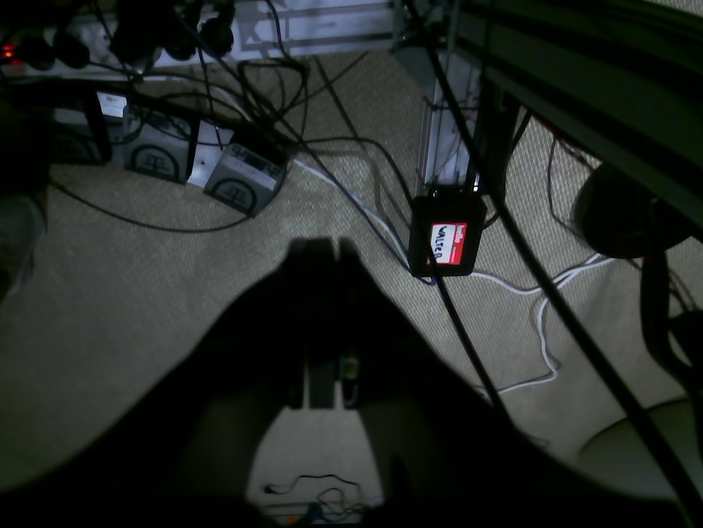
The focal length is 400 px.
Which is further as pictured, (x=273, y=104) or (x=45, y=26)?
(x=273, y=104)

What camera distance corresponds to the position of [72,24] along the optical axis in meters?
0.379

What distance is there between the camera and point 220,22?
0.388 metres

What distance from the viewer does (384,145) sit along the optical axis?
61.9 centimetres

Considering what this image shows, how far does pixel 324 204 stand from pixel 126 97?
322mm

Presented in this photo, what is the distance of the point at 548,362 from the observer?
0.984 metres

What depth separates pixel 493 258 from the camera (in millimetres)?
805

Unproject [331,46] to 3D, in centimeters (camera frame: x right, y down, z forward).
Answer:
(-2.4, -24.4, 44.9)

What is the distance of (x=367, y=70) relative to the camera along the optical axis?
1.818 ft

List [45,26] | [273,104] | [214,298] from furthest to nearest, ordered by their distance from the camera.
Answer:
1. [214,298]
2. [273,104]
3. [45,26]

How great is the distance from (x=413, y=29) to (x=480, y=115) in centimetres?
13.1

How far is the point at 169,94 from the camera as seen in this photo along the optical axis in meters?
0.529

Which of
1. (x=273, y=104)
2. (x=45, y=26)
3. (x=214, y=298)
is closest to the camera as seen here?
(x=45, y=26)

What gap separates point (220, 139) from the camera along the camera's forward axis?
1.829 feet

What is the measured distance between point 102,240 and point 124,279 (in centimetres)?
9.0

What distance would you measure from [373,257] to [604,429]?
2.969 ft

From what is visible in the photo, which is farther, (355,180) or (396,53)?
(355,180)

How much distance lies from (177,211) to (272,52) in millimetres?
341

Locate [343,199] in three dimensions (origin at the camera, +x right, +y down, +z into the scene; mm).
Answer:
(-14, -107, 665)

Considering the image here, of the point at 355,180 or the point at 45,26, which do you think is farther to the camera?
the point at 355,180

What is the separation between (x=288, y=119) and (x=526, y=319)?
0.657 meters

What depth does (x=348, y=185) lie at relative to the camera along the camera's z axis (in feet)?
2.146

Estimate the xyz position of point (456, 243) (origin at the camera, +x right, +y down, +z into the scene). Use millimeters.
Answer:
(153, -31, 604)
